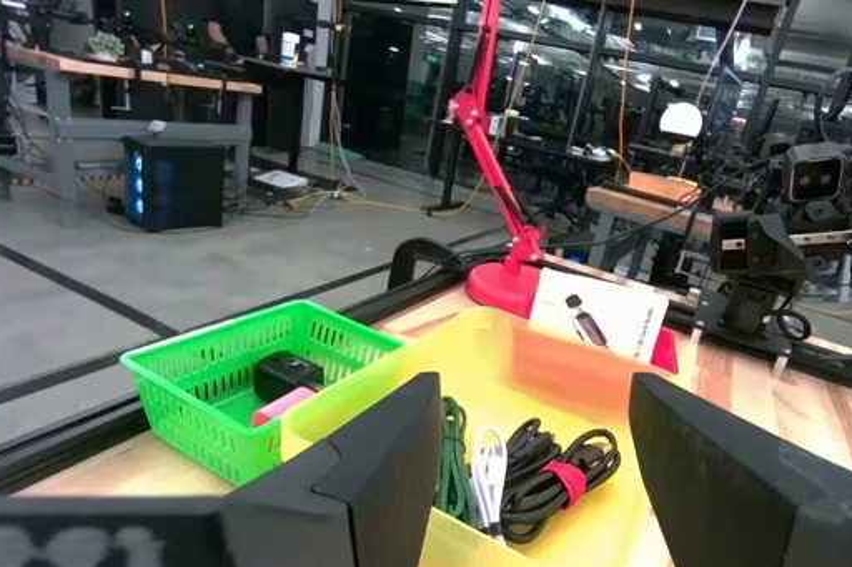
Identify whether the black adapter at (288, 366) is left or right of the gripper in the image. left
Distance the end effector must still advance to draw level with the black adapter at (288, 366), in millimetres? 254 millimetres
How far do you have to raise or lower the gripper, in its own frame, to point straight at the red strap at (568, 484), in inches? down: 6.6 inches
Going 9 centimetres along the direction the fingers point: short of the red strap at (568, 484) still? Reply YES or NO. YES
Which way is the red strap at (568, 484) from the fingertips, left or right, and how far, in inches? right: 1.5 inches
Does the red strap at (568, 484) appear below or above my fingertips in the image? below
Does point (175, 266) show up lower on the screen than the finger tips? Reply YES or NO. NO
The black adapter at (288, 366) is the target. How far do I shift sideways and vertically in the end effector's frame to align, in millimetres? left: 156 millimetres and down: 120 millimetres
